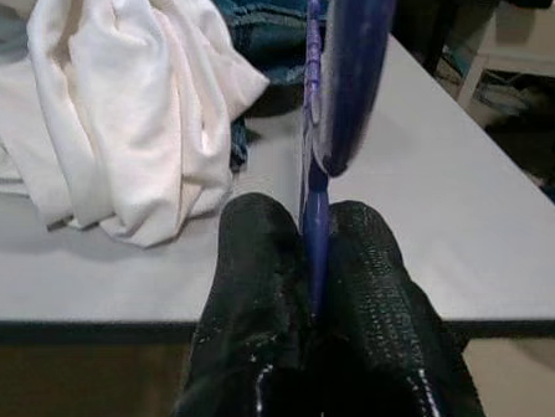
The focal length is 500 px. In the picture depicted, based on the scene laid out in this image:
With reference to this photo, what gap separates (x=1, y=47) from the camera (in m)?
0.264

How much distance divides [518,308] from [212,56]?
21.3 centimetres

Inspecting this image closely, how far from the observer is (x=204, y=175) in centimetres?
24.7

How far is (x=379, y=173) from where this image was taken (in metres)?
0.346

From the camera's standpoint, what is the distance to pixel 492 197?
1.139 ft

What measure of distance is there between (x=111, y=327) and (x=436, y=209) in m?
0.212

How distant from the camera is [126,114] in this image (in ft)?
0.786

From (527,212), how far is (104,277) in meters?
0.276

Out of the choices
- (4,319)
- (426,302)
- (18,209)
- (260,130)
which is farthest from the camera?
(260,130)

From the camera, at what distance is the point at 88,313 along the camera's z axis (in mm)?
203

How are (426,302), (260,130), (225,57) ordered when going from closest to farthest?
(426,302) → (225,57) → (260,130)

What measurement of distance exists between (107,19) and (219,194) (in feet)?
0.355

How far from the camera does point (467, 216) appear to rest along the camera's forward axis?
1.054 feet

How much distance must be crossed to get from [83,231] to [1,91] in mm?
82

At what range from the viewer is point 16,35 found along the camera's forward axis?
26.9cm

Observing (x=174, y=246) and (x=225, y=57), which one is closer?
(x=174, y=246)

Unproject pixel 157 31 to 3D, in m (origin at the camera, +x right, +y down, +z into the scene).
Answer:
(-0.063, -0.093, 0.258)

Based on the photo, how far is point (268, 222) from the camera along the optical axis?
0.258ft

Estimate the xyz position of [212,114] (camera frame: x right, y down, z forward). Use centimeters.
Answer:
(-3.4, -5.0, 26.5)

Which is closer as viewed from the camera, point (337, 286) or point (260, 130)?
point (337, 286)

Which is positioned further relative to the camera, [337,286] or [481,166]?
[481,166]

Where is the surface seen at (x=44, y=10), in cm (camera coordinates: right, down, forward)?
(-11.0, -9.4, 23.2)

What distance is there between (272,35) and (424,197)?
0.153m
